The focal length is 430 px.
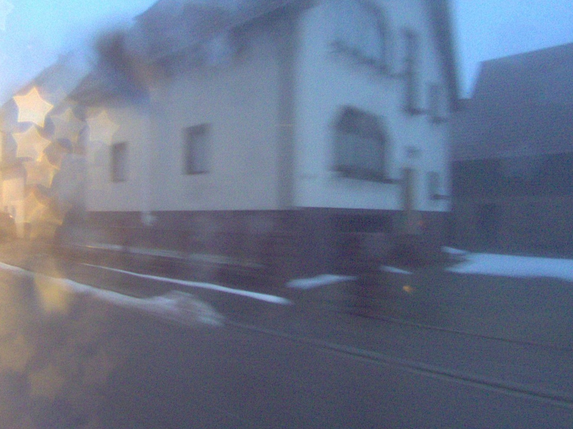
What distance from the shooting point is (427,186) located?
48.0 feet

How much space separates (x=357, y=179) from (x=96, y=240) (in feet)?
29.1

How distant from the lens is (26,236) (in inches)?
803

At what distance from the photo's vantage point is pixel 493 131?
62.9ft

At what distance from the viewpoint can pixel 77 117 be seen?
75.9 inches

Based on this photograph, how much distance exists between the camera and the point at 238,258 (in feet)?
31.7

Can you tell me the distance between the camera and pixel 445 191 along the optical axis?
16.1 metres

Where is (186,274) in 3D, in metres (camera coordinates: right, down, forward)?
(-2.09, 1.22, 8.79)

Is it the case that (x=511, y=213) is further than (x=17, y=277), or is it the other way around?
(x=511, y=213)

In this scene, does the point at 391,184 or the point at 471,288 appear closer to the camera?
the point at 471,288

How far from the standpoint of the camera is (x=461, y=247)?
19.3 meters

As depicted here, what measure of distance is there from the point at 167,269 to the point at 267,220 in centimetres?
242

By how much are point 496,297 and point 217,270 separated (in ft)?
16.8

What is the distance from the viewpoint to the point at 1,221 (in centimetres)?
1897

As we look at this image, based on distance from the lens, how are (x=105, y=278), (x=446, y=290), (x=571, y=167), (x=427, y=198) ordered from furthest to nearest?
(x=571, y=167), (x=427, y=198), (x=105, y=278), (x=446, y=290)

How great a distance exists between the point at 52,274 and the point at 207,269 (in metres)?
4.39

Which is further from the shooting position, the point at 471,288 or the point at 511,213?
the point at 511,213

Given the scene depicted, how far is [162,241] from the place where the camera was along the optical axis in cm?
1200

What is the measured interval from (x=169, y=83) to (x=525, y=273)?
39.8 ft

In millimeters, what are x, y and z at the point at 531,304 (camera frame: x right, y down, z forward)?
(4022, 1454, 7795)

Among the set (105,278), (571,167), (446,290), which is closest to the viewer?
(446,290)

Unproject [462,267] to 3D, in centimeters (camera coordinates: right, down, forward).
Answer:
(465, 139, 1233)

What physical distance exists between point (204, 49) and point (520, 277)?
1147 centimetres
